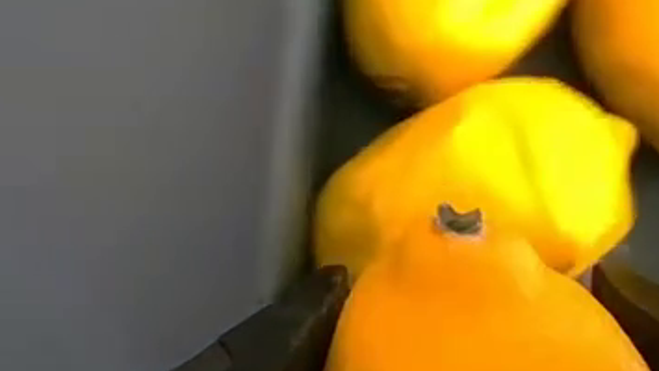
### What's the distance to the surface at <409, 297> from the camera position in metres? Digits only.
0.08

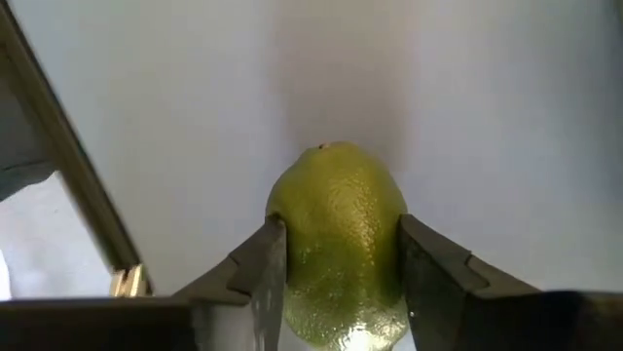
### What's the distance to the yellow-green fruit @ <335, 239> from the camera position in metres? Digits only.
0.09

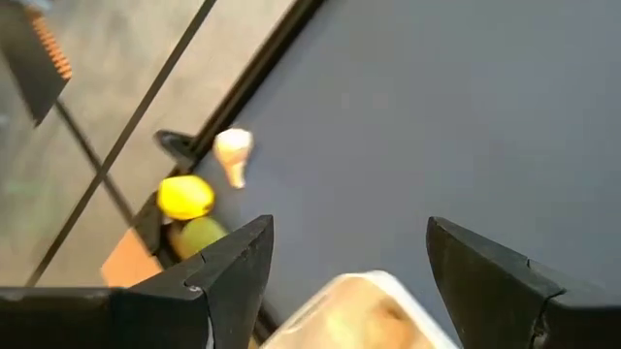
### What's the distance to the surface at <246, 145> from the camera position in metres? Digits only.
0.35

